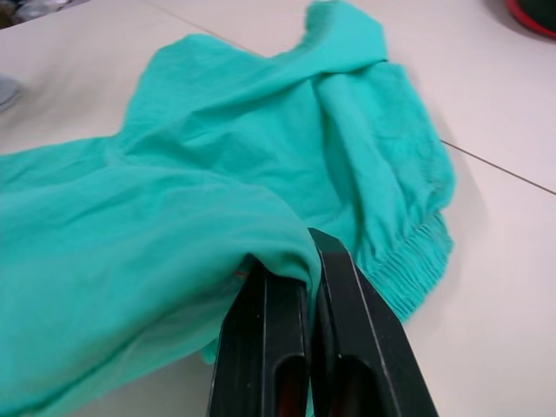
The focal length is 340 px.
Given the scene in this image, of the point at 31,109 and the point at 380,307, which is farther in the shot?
the point at 31,109

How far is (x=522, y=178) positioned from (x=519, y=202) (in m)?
0.022

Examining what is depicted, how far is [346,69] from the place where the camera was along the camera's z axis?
0.261 metres

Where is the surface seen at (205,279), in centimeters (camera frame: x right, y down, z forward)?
(-1.6, 1.5, 7.2)

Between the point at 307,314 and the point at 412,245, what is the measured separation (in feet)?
0.312

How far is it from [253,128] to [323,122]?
0.049 metres

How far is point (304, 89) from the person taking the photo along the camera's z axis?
0.804 feet

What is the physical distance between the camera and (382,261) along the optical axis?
5.61 inches

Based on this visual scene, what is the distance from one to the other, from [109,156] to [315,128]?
0.498 ft

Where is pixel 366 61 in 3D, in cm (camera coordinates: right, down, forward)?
(6.8, -11.4, 26.8)

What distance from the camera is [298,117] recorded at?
0.238 meters

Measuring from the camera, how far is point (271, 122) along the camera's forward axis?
241mm

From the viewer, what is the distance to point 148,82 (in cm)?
29.1

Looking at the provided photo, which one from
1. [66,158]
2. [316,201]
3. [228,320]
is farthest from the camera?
[66,158]

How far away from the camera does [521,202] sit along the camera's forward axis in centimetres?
20.2

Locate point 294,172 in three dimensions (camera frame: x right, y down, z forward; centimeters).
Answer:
(1.0, -2.1, 21.8)

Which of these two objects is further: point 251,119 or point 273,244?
point 251,119

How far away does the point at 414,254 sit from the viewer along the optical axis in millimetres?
139

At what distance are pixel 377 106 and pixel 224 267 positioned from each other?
0.202 meters

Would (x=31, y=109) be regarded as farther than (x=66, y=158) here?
Yes

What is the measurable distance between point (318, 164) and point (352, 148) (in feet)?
0.088

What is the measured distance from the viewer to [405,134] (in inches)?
8.35

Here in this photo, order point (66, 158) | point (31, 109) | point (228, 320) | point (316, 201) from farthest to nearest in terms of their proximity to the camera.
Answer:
point (31, 109) > point (66, 158) > point (316, 201) > point (228, 320)
